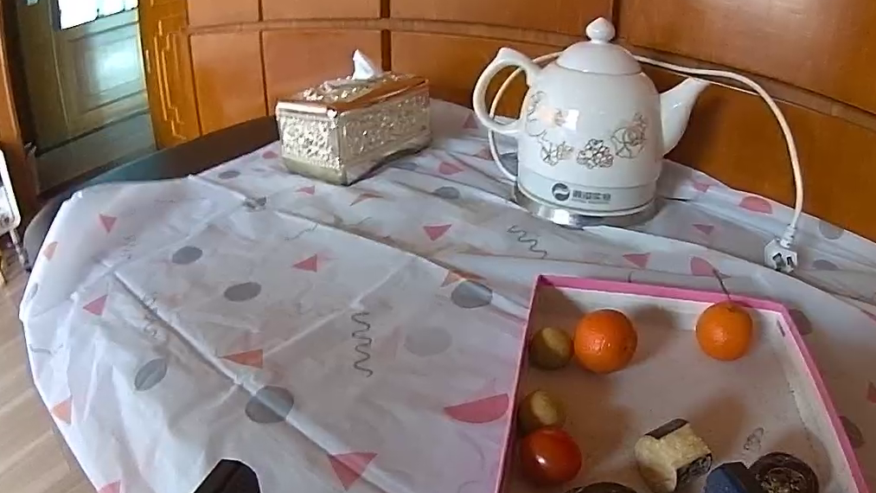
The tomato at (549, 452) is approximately 3cm in width.
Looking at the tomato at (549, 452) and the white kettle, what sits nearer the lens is the tomato.
